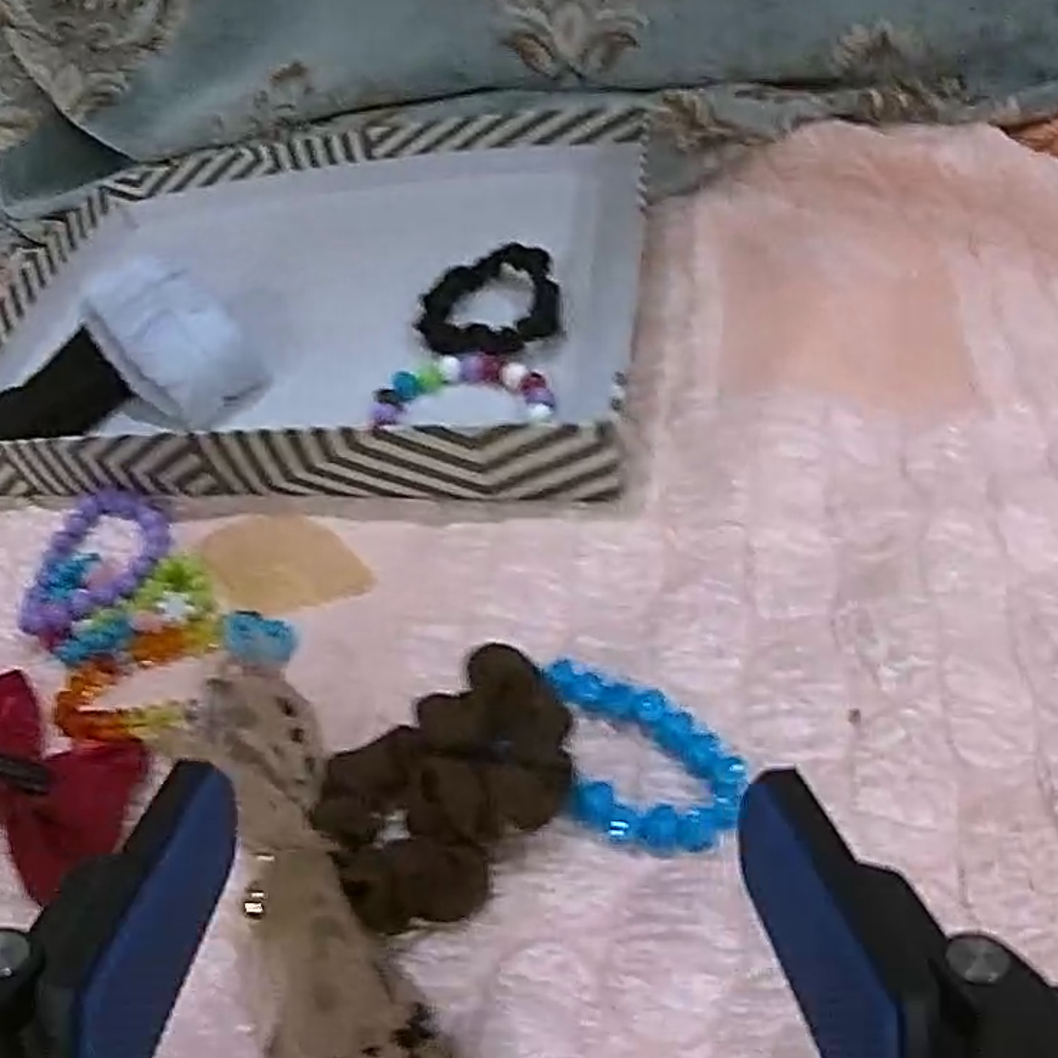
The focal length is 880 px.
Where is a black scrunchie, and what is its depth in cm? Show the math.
Pixel: (435, 321)
Edges: (422, 338), (555, 281)
Apparent span = √((555 - 422)² + (338 - 281)²) = 145 px
True span ≈ 5.9 cm
Depth = focal length · true span / apparent span = 880 · 5.9 / 145 = 35.8 cm
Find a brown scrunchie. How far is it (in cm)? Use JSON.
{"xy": [483, 769], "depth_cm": 19.8}
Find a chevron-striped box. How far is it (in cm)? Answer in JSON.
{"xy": [323, 238], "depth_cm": 42.5}
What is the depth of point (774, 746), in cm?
21.3
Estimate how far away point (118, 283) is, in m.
0.34
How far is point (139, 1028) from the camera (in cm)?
7.4
